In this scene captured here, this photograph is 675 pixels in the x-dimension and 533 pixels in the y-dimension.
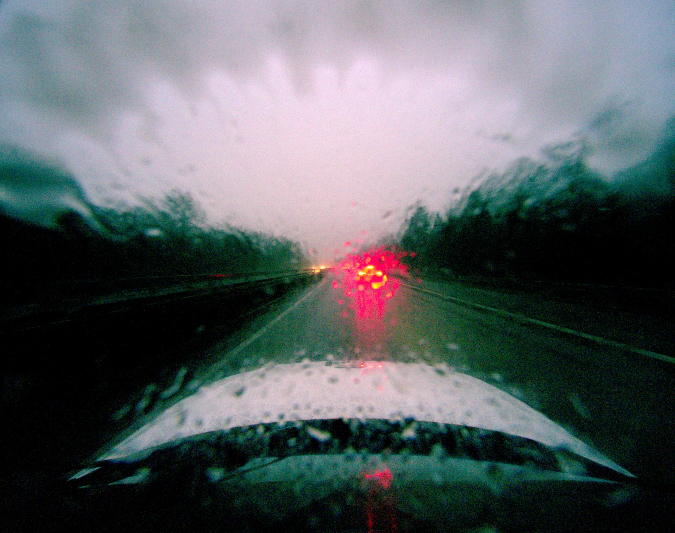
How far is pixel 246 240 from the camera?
11300 millimetres

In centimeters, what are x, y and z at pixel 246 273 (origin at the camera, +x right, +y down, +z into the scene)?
(-404, 36, 1067)

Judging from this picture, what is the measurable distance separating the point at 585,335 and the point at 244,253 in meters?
11.4

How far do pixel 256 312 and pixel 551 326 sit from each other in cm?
860

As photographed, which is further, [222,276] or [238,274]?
[238,274]

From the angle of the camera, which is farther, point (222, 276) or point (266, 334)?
point (222, 276)

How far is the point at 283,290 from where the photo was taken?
1473 cm

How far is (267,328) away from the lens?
6.57 m

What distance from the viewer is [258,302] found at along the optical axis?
9.94 m

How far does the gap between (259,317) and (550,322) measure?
8.15 metres

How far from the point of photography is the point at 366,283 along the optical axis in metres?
18.0

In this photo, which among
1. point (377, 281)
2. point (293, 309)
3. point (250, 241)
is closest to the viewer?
point (293, 309)

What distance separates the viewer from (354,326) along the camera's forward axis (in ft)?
21.5

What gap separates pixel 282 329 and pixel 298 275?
17594 millimetres

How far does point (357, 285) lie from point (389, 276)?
234 centimetres

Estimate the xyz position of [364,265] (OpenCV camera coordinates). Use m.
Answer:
(1.62, 0.01, 18.20)

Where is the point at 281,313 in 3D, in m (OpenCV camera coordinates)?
(-2.00, 1.60, 8.40)

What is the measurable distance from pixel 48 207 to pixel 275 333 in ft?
106

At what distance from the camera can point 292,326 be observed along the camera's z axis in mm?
6613

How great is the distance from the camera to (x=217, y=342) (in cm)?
565

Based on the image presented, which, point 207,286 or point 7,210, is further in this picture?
point 7,210

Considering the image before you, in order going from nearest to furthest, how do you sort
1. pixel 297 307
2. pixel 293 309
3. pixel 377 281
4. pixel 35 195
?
pixel 293 309 < pixel 297 307 < pixel 377 281 < pixel 35 195

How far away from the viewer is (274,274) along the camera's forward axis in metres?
15.7
